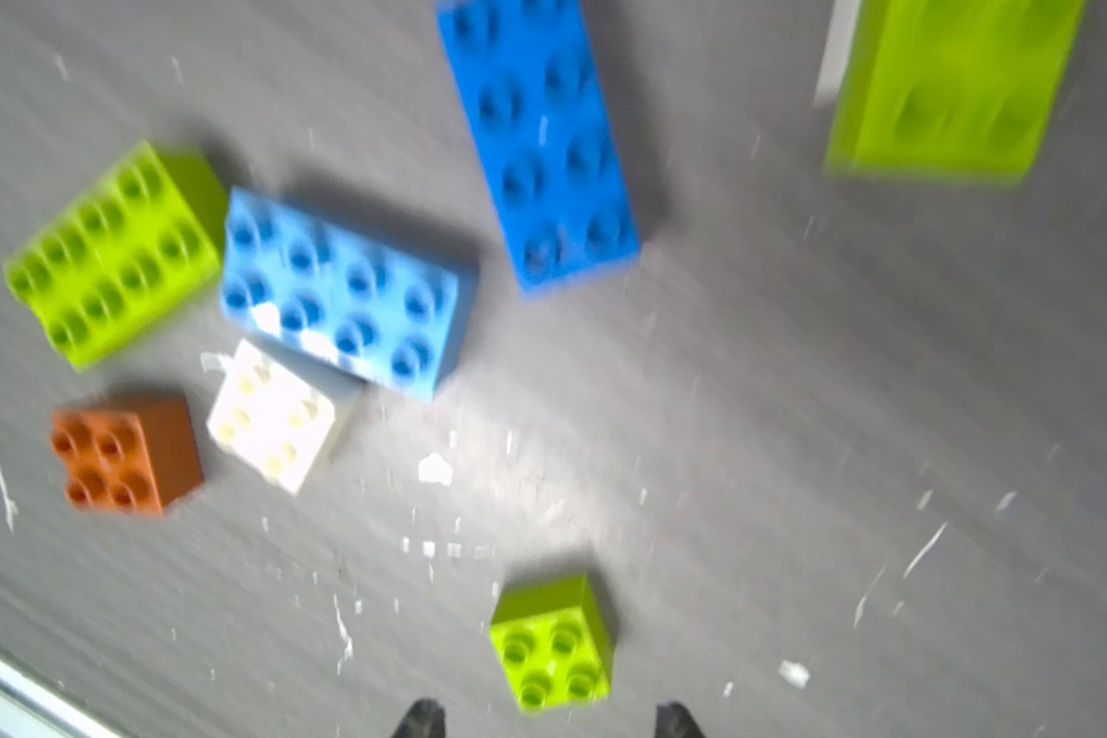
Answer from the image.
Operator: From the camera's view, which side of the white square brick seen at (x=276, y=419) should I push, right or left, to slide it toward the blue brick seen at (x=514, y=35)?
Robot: left
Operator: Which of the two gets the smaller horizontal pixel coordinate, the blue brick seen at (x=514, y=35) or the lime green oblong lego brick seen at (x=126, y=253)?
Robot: the lime green oblong lego brick
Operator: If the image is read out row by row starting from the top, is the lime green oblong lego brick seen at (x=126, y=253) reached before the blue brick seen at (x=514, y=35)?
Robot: no
